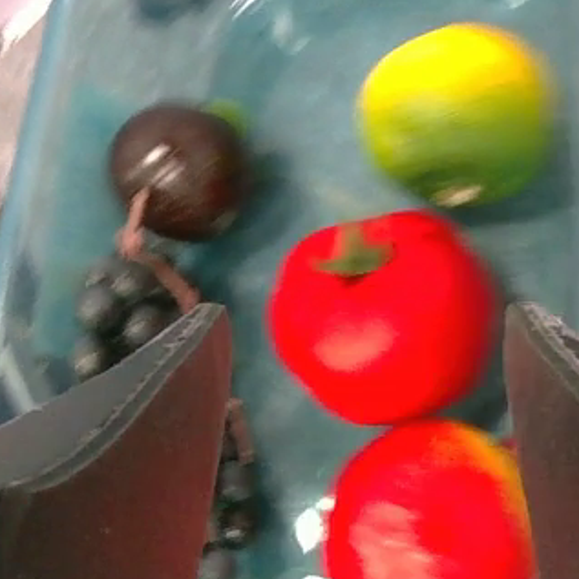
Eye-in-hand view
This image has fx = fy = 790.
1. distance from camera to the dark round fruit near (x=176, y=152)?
Estimated at 33.8 centimetres.
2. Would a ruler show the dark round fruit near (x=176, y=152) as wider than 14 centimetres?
no
